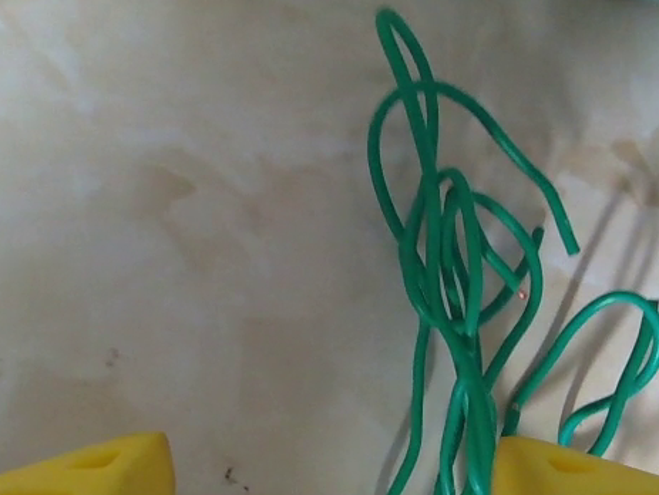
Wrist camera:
### How long would a straight line from the point at (454, 305) to the point at (128, 346) be?
A. 25.3 cm B. 7.3 cm C. 16.7 cm D. 11.1 cm
B. 7.3 cm

### Can you tell me whether the point at (312, 362) or the point at (608, 309) is closer to the camera?
A. the point at (608, 309) B. the point at (312, 362)
B. the point at (312, 362)

### Estimate how far from the lens the point at (602, 334) is.
A. 7.8 cm B. 15.6 cm
B. 15.6 cm

### how far between the point at (403, 292) and the point at (135, 81)
A. 8.2 cm B. 13.3 cm
A. 8.2 cm

### So how far away from us is the point at (403, 292) in this picture?
A. 14.2 cm B. 6.5 cm
A. 14.2 cm

### distance camera the point at (135, 81)
A. 4.7 cm B. 7.9 cm C. 13.1 cm D. 2.8 cm
C. 13.1 cm

